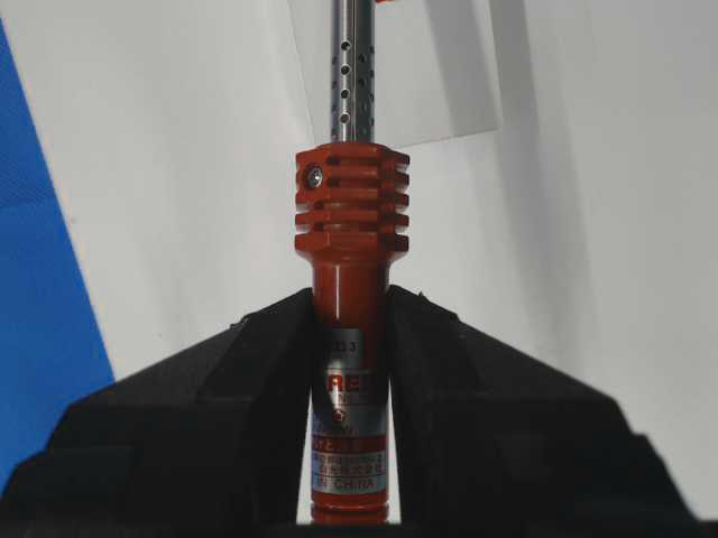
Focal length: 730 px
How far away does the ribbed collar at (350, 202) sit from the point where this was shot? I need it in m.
0.145 m
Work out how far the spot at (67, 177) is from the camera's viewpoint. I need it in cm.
22.9 cm
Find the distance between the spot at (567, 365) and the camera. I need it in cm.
24.8 cm
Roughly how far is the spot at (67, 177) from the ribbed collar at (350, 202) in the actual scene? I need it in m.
0.123 m
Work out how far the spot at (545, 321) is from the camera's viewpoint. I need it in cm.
24.3 cm
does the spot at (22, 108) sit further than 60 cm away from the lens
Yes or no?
no
